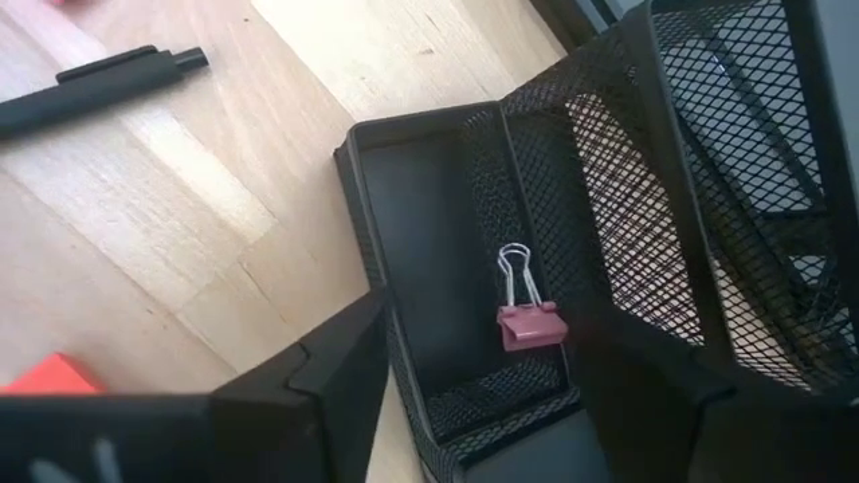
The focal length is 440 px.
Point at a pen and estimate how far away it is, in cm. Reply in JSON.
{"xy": [102, 82], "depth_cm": 13.3}
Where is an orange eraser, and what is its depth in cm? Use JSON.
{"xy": [58, 376], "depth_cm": 12.9}
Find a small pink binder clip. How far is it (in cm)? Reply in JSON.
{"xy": [532, 324], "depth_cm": 10.1}
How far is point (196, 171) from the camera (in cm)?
14.8
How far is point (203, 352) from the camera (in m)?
0.147
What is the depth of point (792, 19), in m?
0.107
